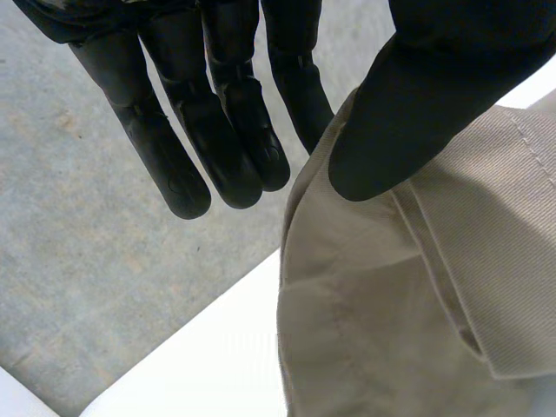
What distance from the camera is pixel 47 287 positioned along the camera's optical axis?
563 millimetres

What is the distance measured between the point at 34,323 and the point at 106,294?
117 mm

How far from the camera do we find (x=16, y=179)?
0.53 metres

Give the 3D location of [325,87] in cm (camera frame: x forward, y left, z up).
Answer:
(69.3, -9.5, 25.3)

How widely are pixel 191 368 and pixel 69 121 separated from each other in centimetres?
43.7

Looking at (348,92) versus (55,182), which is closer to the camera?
(55,182)

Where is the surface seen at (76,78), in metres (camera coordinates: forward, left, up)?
(0.547, 0.328, 0.215)

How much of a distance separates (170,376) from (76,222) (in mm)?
295

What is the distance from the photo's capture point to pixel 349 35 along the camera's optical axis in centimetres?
70.0

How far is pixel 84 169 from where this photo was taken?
1.849ft

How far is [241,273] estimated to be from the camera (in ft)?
2.20

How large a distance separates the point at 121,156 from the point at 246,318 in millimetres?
344

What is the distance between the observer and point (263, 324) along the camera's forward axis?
48.8 centimetres

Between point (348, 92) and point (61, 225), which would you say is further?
point (348, 92)

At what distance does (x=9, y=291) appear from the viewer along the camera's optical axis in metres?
0.55

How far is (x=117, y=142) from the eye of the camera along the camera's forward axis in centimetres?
57.6
